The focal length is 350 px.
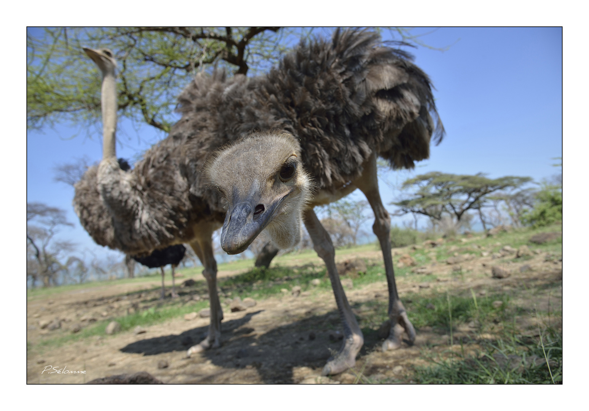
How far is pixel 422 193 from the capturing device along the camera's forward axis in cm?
1553

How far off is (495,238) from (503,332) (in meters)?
5.58

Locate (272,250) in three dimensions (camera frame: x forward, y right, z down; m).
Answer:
(7.18, -0.47, 0.94)

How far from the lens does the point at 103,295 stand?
24.0 feet

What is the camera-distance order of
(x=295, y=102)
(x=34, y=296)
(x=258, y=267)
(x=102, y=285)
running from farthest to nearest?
(x=102, y=285) > (x=258, y=267) > (x=34, y=296) > (x=295, y=102)

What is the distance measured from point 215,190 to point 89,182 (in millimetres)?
2033

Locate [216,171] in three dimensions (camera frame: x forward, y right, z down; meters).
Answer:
(1.23, -0.28, -0.12)

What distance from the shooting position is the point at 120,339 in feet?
12.0

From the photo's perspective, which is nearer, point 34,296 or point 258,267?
point 34,296

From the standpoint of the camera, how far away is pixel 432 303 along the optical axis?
2906 mm

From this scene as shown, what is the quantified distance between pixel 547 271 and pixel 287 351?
2.64 m

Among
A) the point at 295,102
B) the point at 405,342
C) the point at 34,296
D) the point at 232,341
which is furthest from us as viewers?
the point at 34,296

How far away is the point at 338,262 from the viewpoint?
6.20 m

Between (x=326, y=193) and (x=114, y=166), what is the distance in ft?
5.16

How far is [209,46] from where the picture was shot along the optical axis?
194 inches

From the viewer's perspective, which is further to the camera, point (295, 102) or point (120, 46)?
point (120, 46)

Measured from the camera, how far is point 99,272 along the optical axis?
1002cm

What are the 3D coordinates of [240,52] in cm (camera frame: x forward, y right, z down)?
(490, -76, -217)

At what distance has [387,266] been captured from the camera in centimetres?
253

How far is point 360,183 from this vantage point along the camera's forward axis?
245cm

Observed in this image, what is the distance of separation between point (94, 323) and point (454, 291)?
445 cm

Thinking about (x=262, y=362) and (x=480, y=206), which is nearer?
(x=262, y=362)

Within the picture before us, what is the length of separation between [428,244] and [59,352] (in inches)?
274
